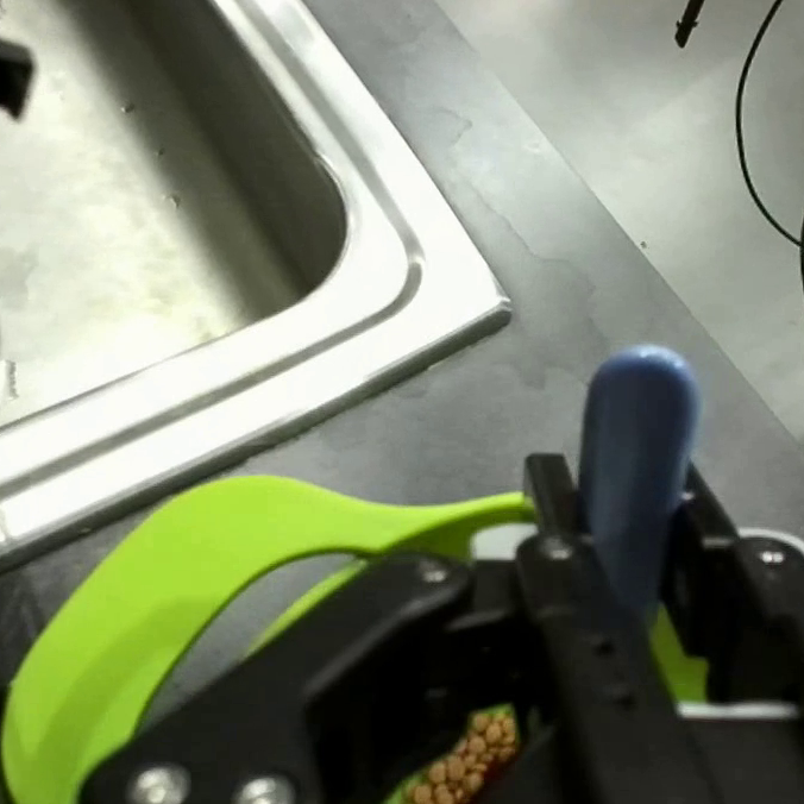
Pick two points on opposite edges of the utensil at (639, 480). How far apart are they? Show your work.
Physical size ≈ 1.9 cm
Edge pixels: (578, 474), (685, 486)
Apparent size = √((685 − 578)² + (486 − 474)²) = 108 px
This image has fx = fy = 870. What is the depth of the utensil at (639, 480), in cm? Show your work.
Distance = focal length × physical size / apparent size = 870 × 1.9 / 108 = 15.3 cm
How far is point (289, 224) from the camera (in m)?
0.42
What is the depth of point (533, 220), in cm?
35.1
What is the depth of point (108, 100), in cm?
50.5
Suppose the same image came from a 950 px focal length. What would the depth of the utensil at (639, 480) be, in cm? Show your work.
Distance = focal length × physical size / apparent size = 950 × 1.9 / 108 = 16.7 cm
